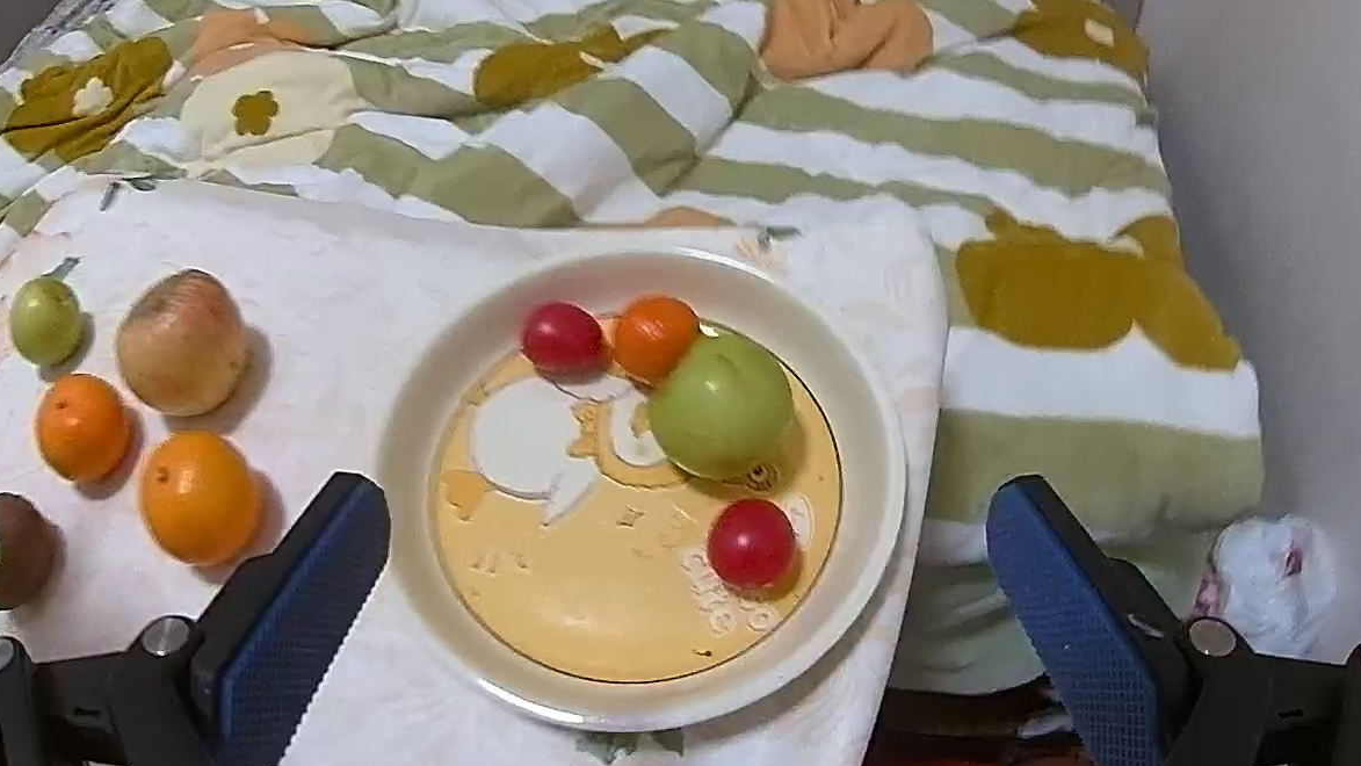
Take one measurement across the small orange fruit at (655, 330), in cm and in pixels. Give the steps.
True size ≈ 3.6 cm
Edge pixels: (622, 370), (680, 301)
Size in pixels = √((680 - 622)² + (370 - 301)²) = 90 px
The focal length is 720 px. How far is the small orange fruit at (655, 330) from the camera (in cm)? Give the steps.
Depth = focal length · true size / size in pixels = 720 · 3.6 / 90 = 28.8 cm
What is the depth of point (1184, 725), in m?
0.05
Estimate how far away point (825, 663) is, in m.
0.22
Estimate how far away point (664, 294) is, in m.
0.31
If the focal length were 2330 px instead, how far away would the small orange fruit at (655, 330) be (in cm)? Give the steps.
Depth = focal length · true size / size in pixels = 2330 · 3.6 / 90 = 93.2 cm
